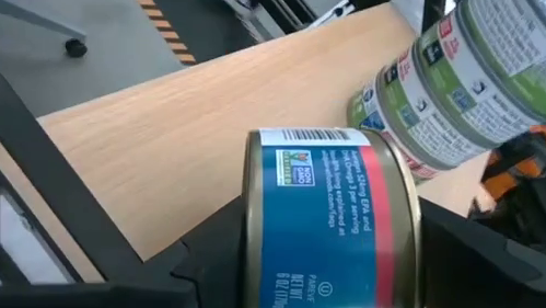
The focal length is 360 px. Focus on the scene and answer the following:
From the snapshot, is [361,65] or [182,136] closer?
[182,136]

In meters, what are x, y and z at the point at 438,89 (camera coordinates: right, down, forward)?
(0.091, -0.035, 0.188)

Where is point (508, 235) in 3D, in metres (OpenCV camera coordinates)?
(0.320, 0.110, 0.461)

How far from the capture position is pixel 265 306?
78mm

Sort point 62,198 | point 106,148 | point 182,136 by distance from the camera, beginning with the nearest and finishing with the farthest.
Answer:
point 62,198, point 106,148, point 182,136

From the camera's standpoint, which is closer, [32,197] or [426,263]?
[426,263]

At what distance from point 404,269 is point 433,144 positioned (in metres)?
0.15

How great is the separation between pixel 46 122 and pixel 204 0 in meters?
1.79

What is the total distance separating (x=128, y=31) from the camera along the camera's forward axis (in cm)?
142.1

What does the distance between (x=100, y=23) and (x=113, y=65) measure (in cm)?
20.1

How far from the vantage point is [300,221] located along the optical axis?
80mm

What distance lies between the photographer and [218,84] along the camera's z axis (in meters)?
0.20

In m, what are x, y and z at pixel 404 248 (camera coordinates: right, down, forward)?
(0.030, 0.022, 0.080)

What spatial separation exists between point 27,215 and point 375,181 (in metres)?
0.12

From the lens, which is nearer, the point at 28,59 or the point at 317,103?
the point at 317,103

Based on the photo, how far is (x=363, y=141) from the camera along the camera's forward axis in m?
0.10

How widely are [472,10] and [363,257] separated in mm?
158

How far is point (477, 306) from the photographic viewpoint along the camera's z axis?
2.54 inches

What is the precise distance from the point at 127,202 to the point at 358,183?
10.0cm

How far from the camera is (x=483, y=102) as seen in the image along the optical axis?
0.18 meters

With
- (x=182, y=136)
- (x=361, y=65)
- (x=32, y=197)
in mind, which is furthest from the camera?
(x=361, y=65)

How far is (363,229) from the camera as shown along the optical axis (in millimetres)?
80

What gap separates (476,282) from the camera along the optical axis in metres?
0.07
